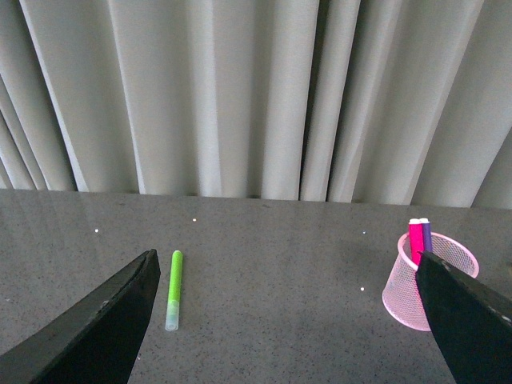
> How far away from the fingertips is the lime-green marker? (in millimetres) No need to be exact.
Close to 379 millimetres.
